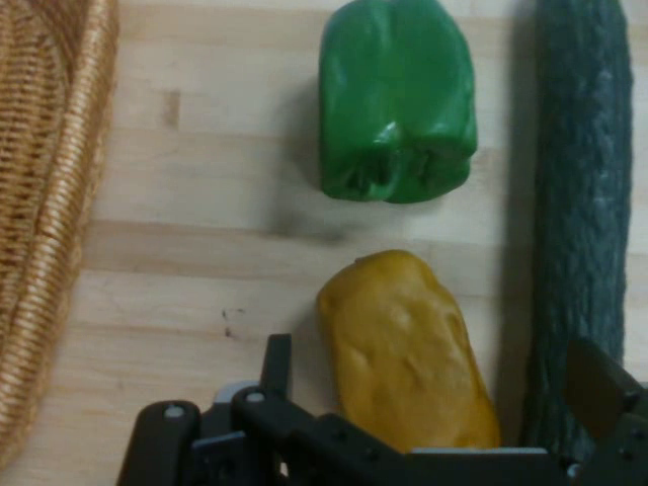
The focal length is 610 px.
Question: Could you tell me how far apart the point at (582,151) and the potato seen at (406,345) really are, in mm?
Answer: 109 mm.

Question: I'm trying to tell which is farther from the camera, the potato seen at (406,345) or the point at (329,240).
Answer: The point at (329,240).

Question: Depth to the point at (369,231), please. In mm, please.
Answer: 276 mm.

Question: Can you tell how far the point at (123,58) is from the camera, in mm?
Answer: 307 mm.

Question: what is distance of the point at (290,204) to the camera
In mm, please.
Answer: 282 mm.

